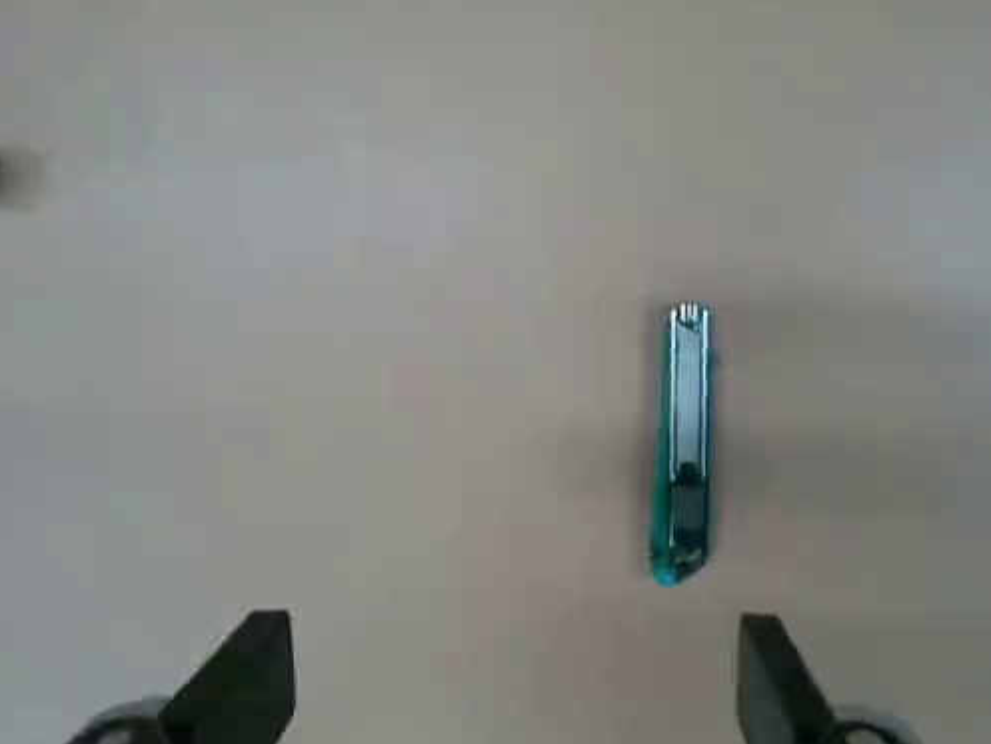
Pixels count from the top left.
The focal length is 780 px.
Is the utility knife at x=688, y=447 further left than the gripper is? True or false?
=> False
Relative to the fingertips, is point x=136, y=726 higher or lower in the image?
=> Point x=136, y=726 is lower in the image.
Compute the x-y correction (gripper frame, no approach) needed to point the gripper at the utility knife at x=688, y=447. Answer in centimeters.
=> It's 7.8 centimeters to the right and 3.0 centimeters down in the gripper's frame.
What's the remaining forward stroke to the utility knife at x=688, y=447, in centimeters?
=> It's 30.1 centimeters.
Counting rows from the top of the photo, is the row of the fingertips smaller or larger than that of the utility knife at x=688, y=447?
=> The row number is larger for the fingertips.
